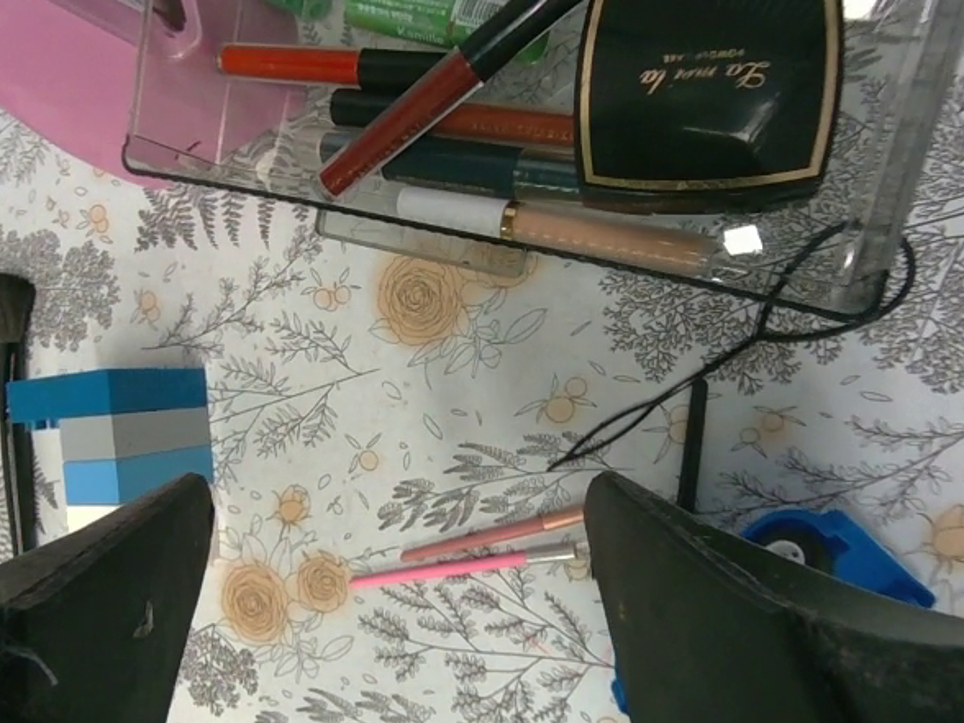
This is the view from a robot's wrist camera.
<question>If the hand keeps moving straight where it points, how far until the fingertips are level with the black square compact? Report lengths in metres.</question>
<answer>0.100</answer>
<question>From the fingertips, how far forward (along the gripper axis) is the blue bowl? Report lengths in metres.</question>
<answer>no blue bowl in this image</answer>
